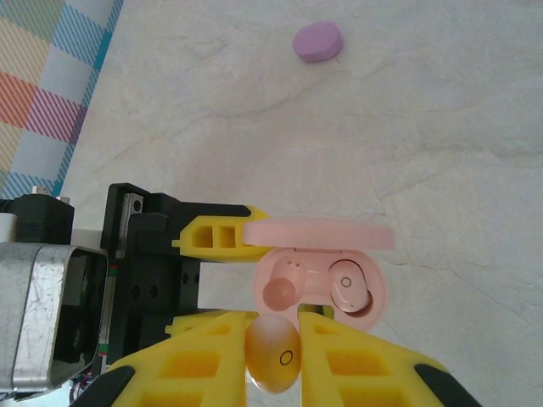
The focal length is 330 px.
What's farther from the viewpoint: the open case at (327, 288) or the closed purple puck-shaped case at (317, 41)? Looks like the closed purple puck-shaped case.
Estimate the distance that separates pixel (257, 212) and pixel (480, 140). (in inches) It comes to 10.8 inches.
I need to know: is pixel (119, 47) over 42 inches from the camera? No.
I'd like the distance from the camera to pixel (138, 346). (in inches) About 6.1 inches from the camera.
Between the open case at (327, 288) and the closed purple puck-shaped case at (317, 41), how far is it (inches)? I get 13.9 inches.
depth of pixel (481, 375)
(in inches) It's roughly 11.5 inches from the lens.
Depth to pixel (468, 42), please. (in inches) 13.5 inches, roughly.
